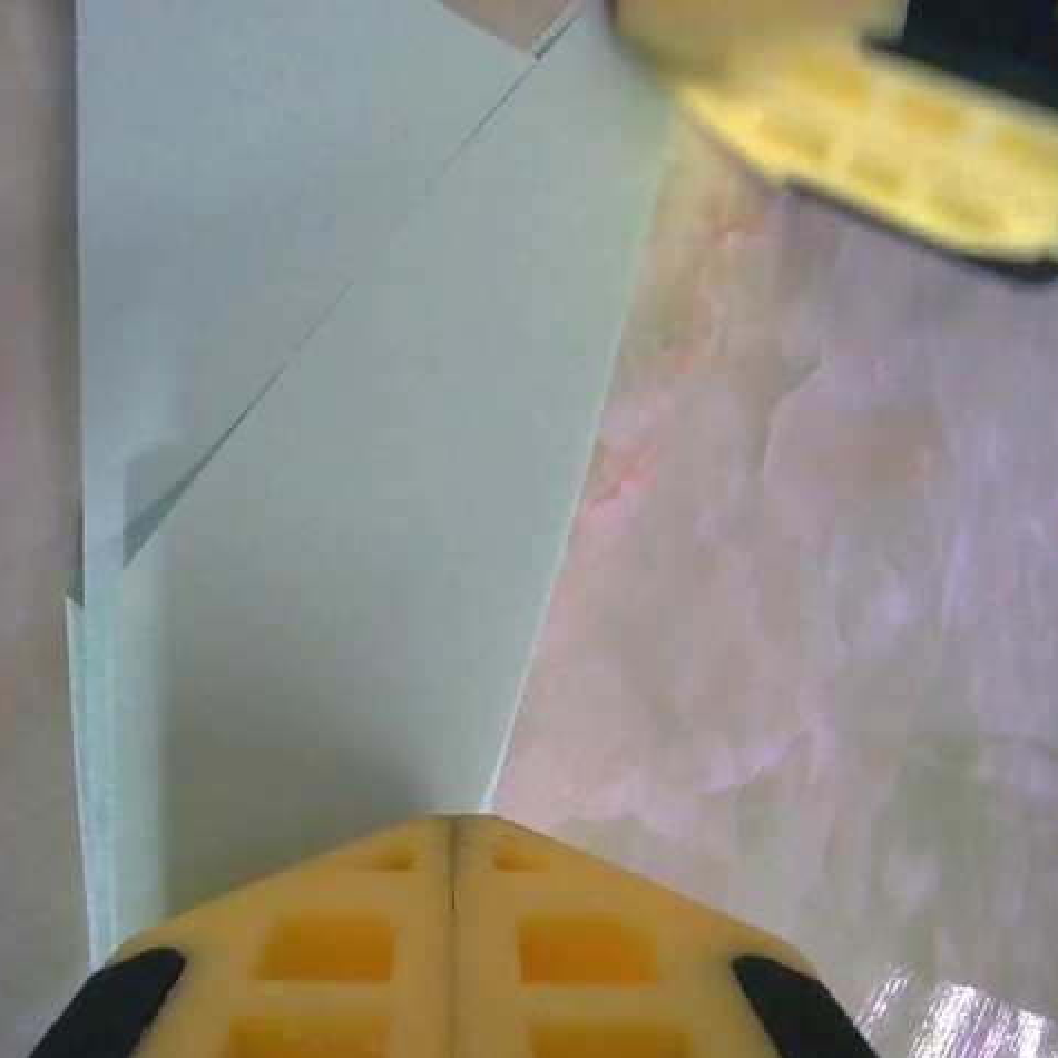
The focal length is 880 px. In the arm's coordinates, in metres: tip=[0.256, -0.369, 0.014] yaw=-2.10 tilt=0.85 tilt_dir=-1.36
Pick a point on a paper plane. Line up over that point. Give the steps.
Paper plane: at (355, 580)
Going straight down, the gripper lands at: (438, 802)
Error right in the picture ~ -0.011 m
Error up in the picture ~ 0.025 m
Picture right, in the arm's axes = (cos(yaw), sin(yaw)) = (cos(-2.10), sin(-2.10)) = (-0.505, -0.863)
Picture up, in the arm's axes = (-sin(yaw), cos(yaw)) = (0.863, -0.505)
Move = error right * picture right + error up * picture up = -0.011 * (-0.505, -0.863) + 0.025 * (0.863, -0.505) = (0.027, -0.003) m
Target = tip + move = (0.256, -0.369) + (0.027, -0.003) = (0.283, -0.372) m
Length of the move = sqrt(0.027**2 + (-0.003)**2) = 0.027 m
Lined up before moving (within 0.02 m)? 0.027 >= 0.02, so no
